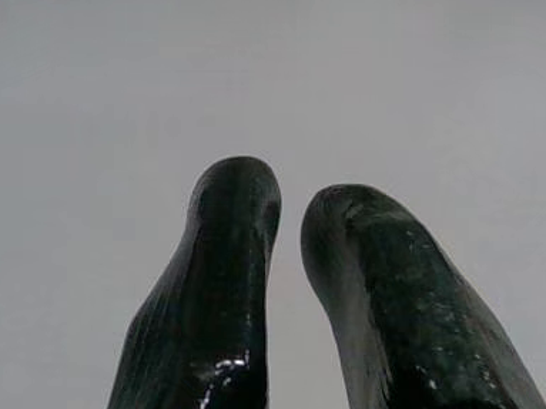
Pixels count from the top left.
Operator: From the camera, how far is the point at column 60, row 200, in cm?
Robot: 24 centimetres.
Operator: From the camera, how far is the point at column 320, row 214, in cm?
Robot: 10 centimetres.
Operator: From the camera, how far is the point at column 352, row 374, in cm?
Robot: 8 centimetres.
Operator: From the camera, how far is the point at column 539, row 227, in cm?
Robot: 24 centimetres.
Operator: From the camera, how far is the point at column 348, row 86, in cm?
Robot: 36 centimetres.
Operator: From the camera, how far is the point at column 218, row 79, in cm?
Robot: 36 centimetres.
